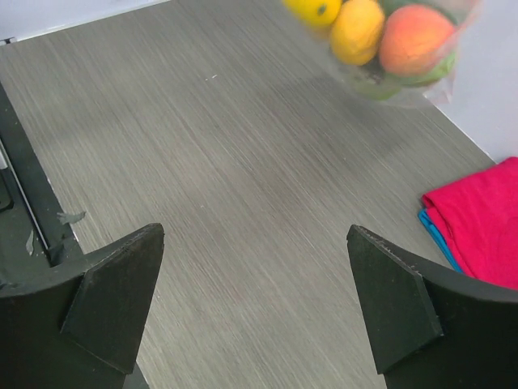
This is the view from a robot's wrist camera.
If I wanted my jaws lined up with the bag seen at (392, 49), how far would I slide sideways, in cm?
13.1 centimetres to the right.
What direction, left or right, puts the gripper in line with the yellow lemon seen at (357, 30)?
Right.
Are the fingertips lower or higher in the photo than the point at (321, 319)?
Higher.
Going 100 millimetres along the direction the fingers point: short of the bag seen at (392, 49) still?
Yep.
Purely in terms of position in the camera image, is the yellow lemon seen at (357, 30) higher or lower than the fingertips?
Higher.
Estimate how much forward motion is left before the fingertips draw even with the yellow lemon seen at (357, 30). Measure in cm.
24.5 centimetres.
